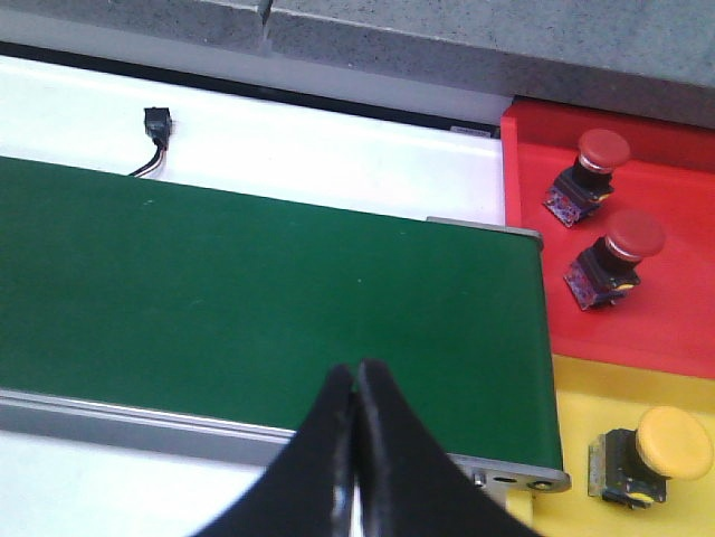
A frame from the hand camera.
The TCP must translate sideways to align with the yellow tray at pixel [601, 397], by 16.2 centimetres right.
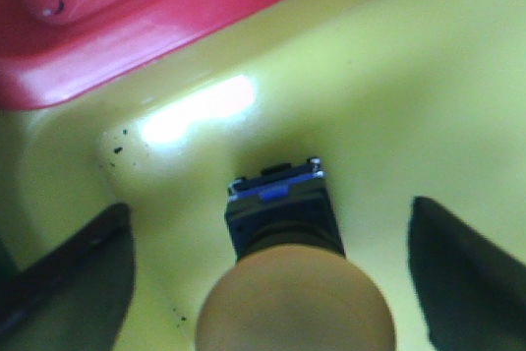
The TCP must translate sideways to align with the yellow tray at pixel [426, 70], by 4.9 centimetres right.
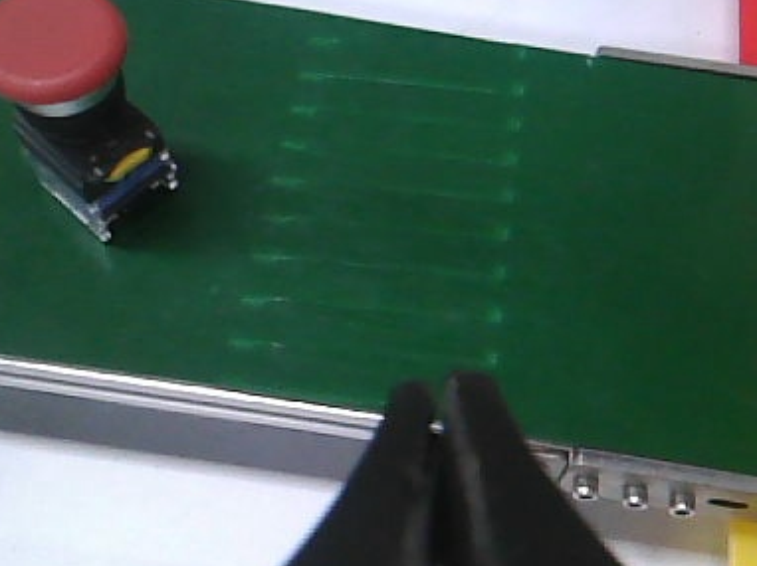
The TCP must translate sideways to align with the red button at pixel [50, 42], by 10.2 centimetres left.
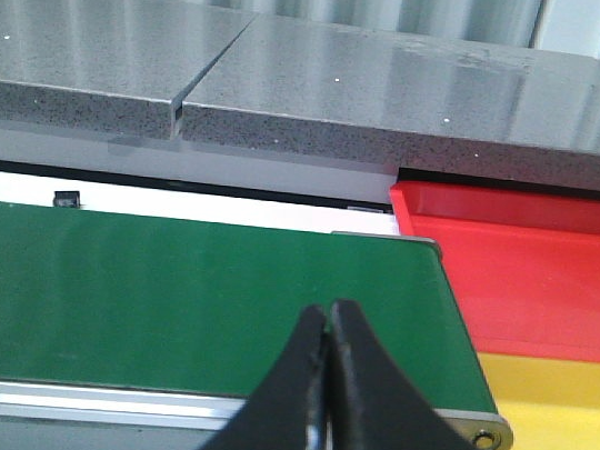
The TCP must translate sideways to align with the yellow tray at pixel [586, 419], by 15.7 centimetres right.
